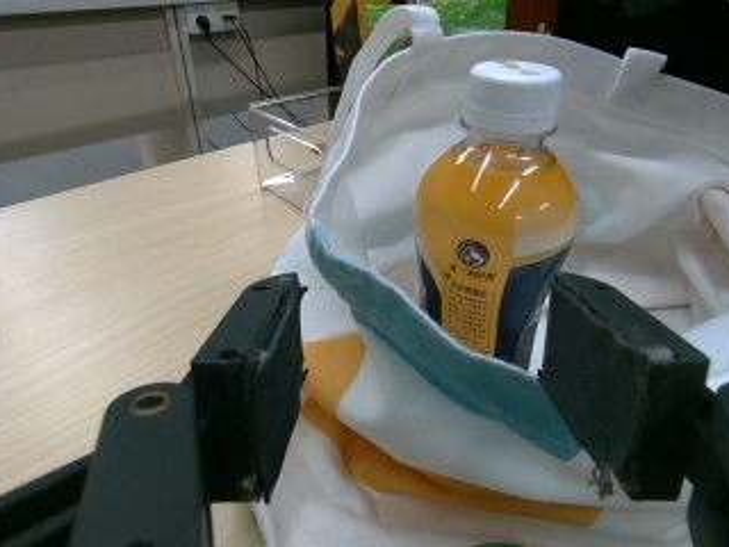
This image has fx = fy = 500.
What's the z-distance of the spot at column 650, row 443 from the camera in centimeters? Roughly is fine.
about 7 centimeters
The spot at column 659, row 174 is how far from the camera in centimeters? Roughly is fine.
about 30 centimeters
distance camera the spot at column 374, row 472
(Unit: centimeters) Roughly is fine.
about 20 centimeters
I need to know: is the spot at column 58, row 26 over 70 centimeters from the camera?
yes
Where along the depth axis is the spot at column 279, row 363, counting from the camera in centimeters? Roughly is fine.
about 8 centimeters
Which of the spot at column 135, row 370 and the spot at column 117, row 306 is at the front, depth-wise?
the spot at column 135, row 370
